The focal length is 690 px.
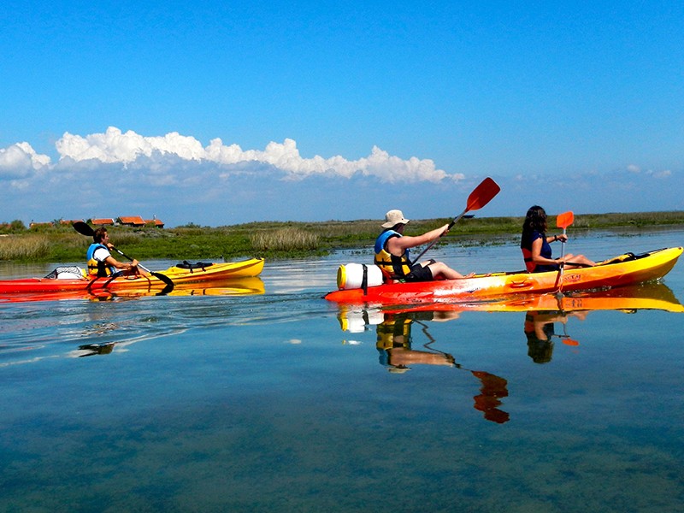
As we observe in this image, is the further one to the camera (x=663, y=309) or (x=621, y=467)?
(x=663, y=309)

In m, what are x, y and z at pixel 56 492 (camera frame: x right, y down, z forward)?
(-1.52, 1.26, 3.66)

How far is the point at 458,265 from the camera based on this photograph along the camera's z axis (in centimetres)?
1870

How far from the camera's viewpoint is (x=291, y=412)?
190 inches

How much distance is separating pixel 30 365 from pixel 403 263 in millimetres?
5185

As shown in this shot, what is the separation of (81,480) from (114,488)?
25cm

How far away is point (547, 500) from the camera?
131 inches

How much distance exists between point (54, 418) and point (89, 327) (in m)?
4.35

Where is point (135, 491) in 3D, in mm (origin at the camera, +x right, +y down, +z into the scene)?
(-1094, 1243, 3635)

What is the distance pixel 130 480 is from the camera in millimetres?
3764

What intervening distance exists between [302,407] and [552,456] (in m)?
1.83

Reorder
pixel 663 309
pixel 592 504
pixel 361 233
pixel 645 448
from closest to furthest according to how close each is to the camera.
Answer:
1. pixel 592 504
2. pixel 645 448
3. pixel 663 309
4. pixel 361 233

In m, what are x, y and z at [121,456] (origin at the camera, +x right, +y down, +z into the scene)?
(-1.32, 1.20, 4.13)

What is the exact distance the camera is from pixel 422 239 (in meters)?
9.43

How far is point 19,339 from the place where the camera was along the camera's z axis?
8.27 m

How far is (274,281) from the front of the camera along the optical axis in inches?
615

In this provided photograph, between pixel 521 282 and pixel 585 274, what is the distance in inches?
48.3

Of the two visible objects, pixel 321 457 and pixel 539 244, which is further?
pixel 539 244

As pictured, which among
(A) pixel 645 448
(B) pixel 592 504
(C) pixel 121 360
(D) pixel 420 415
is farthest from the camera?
(C) pixel 121 360

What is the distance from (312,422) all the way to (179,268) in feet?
36.9

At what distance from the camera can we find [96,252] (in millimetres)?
13703

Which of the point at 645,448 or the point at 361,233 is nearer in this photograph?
the point at 645,448

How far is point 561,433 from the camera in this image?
417cm
